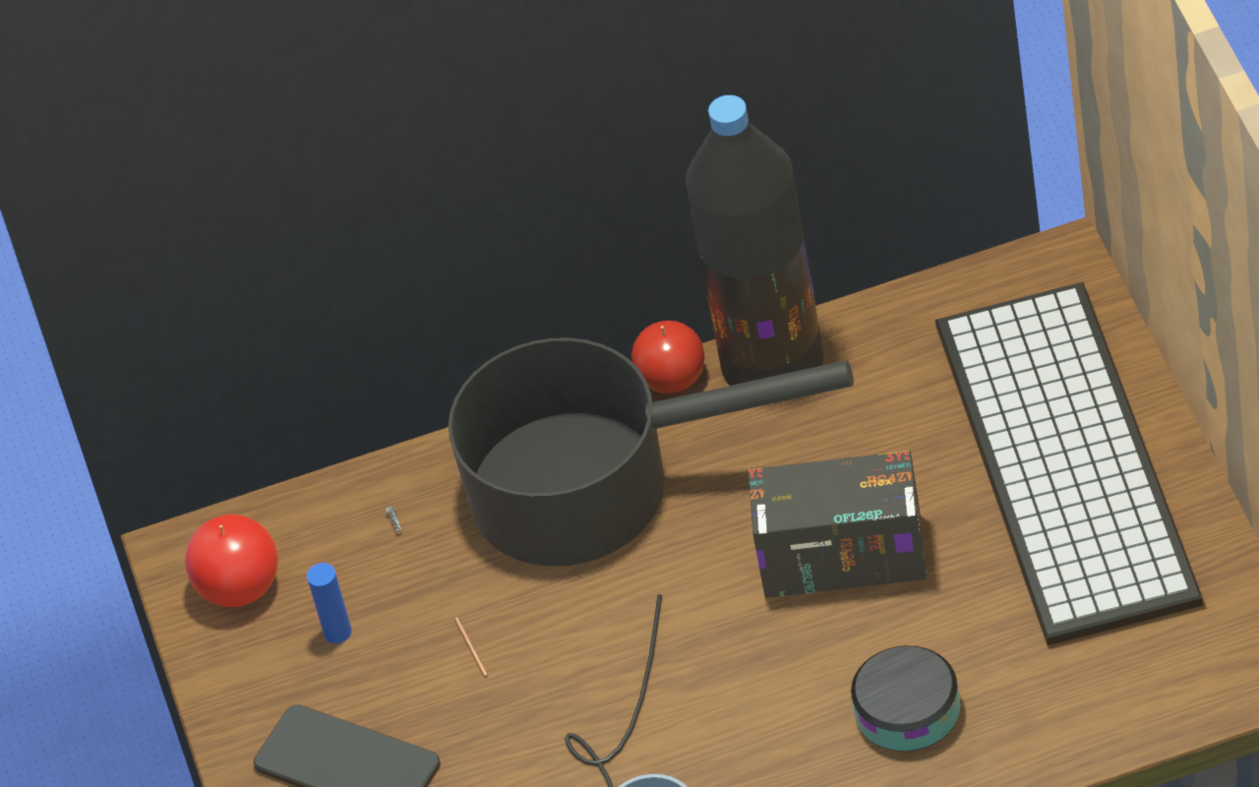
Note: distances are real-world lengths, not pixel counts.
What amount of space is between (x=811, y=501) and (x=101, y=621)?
124.1 centimetres

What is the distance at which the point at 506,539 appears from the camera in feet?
14.287

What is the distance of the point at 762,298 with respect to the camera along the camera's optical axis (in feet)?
14.265

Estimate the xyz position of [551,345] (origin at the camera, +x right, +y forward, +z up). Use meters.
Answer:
(-0.065, 4.398, 0.040)

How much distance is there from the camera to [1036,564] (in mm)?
4270

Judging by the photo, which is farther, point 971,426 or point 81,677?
point 81,677

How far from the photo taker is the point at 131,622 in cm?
528.2

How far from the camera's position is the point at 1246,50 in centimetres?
558.1

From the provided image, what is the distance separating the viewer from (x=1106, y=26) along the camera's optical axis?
4.212 m

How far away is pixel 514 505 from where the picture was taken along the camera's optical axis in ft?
14.122

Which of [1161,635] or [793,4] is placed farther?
[793,4]

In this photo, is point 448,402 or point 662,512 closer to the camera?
point 662,512

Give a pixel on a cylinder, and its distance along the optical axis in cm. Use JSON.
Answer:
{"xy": [329, 603], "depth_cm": 429.8}

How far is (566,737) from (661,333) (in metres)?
0.388

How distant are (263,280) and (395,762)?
22.24 inches

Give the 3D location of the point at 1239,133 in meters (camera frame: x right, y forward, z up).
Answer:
(0.449, 3.877, 0.191)

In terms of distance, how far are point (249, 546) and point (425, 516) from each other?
0.164 metres

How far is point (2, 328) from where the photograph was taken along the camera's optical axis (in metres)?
5.567
